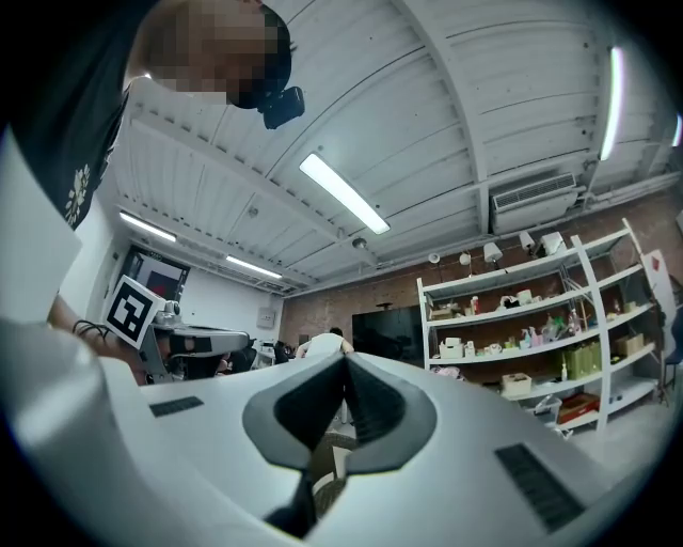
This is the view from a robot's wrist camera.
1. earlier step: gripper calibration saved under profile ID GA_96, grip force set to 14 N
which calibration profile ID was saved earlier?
GA_96
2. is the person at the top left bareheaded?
no
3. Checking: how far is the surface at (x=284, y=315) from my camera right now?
The estimated depth of the surface at (x=284, y=315) from the camera is 4.83 metres.
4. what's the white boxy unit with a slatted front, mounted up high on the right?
an air conditioner
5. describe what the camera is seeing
A fisheye view past dark gripper jaws into a workshop-like room with stocked white shelves, a brick wall, and a person leaning in at the upper left.
